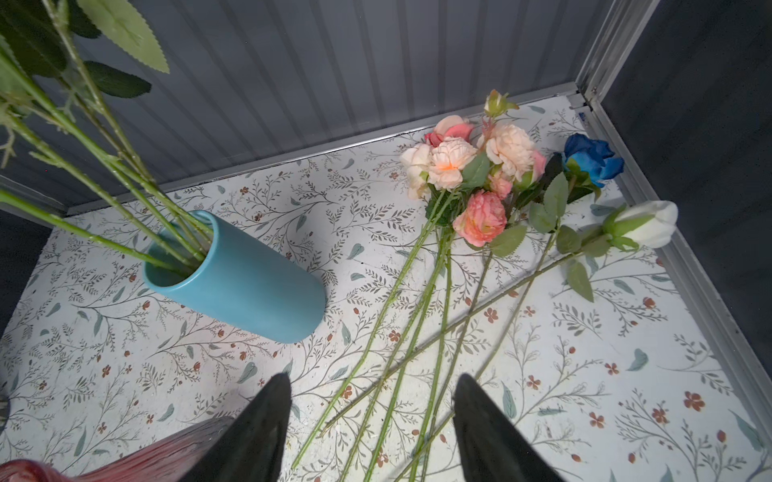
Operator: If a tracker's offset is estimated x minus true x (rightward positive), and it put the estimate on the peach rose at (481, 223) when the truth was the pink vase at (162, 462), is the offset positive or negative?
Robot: positive
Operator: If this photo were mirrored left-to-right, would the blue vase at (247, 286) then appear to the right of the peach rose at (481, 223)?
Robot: yes
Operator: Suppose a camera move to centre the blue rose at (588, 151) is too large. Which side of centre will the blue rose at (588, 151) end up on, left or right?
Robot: left
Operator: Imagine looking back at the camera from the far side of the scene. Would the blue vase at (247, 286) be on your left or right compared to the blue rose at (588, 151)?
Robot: right
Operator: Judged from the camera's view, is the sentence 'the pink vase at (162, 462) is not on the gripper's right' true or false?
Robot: true
